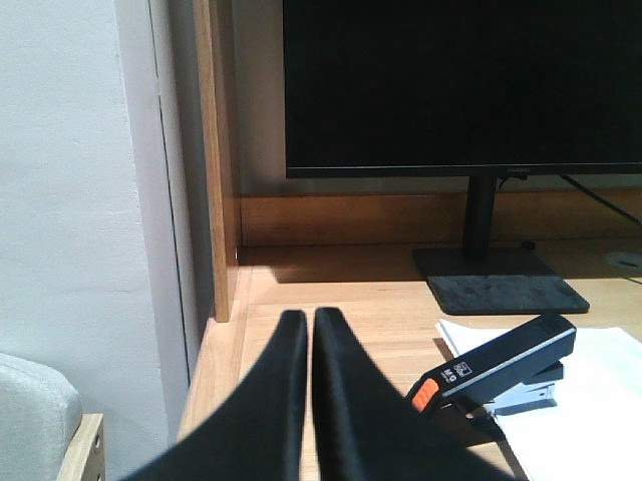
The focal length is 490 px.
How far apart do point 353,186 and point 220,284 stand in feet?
0.930

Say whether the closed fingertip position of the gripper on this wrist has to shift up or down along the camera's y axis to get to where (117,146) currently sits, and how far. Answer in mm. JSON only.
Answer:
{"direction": "up", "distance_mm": 101}

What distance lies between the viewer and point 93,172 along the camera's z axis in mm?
487

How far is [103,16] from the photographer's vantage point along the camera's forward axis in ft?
1.440

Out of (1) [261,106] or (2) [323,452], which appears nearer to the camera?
(2) [323,452]

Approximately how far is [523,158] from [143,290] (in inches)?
17.82

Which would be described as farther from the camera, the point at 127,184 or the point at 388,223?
the point at 388,223

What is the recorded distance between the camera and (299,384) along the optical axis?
83 mm

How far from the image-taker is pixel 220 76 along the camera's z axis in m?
0.511

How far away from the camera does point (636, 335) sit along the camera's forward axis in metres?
0.511

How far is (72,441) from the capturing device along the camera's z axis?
19.74 inches

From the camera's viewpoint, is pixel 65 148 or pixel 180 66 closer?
pixel 65 148

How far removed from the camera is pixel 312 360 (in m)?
0.101

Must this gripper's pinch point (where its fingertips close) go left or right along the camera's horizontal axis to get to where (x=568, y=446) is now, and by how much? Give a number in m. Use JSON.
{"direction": "right", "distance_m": 0.191}

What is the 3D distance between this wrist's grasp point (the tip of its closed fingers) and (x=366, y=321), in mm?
433

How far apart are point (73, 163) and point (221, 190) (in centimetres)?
14.3

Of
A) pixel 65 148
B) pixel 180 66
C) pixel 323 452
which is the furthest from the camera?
pixel 180 66

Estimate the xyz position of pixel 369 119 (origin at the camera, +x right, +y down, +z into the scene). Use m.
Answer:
(0.068, -0.111, 0.547)

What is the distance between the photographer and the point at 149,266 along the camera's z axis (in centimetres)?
53.4

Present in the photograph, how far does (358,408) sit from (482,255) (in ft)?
2.110

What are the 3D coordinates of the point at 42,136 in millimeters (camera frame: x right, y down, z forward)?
(-252, -79, 471)

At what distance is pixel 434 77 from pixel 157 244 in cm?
35.8

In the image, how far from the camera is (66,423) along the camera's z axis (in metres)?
0.496

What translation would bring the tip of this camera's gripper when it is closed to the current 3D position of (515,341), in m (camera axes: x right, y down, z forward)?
(0.162, 0.066, 0.270)

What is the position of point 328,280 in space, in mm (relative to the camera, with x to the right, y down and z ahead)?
(25, 78, 635)

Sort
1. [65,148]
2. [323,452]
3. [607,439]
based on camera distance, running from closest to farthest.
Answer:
[323,452] < [607,439] < [65,148]

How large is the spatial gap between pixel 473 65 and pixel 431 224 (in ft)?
0.882
